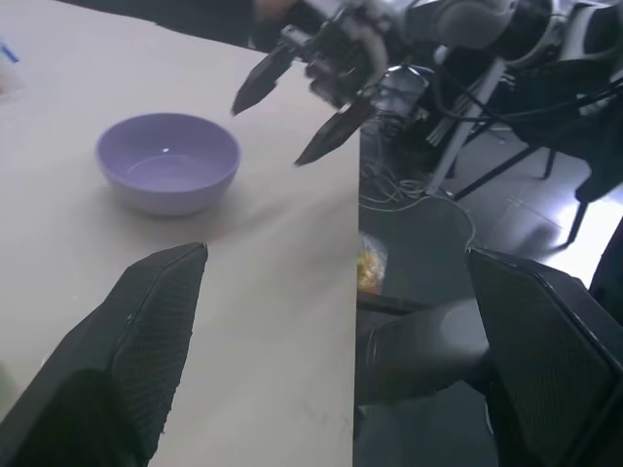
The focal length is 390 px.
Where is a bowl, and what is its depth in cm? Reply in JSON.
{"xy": [169, 164], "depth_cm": 41.1}
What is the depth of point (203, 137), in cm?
42.2
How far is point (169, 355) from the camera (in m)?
0.076
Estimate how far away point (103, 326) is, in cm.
6.2
